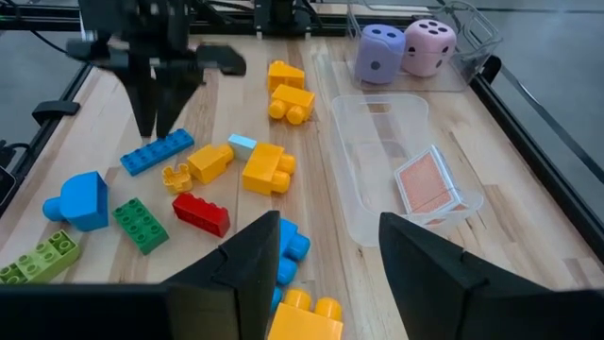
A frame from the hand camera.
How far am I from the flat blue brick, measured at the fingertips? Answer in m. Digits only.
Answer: 0.388
